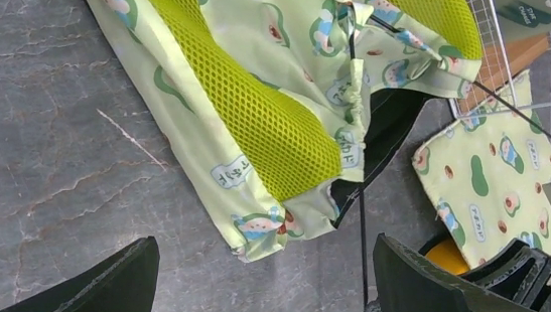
Camera distance of the tent at <269, 99>?
Options: 13 inches | 25 inches
13 inches

The spot at pixel <366, 255> is how far from the camera?
Options: 9 inches | 19 inches | 5 inches
19 inches

Quick one: depth of the spot at pixel <248, 293>?
Options: 15 inches | 8 inches
15 inches

How far does the spot at pixel <270, 193> lie from the point of view of this shot?
Options: 14 inches | 66 inches | 146 inches | 30 inches
14 inches

Which is closer to the camera if you compare the spot at pixel <301, 135> and the spot at pixel <489, 252>?
Options: the spot at pixel <489, 252> | the spot at pixel <301, 135>
the spot at pixel <301, 135>

Distance, the spot at pixel <366, 255> to the tent at <269, 99>?
Options: 3 inches | 9 inches | 2 inches | 5 inches
9 inches

From this vantage point, how far off is the spot at pixel <223, 104>?
Options: 12 inches | 7 inches | 22 inches | 4 inches
12 inches

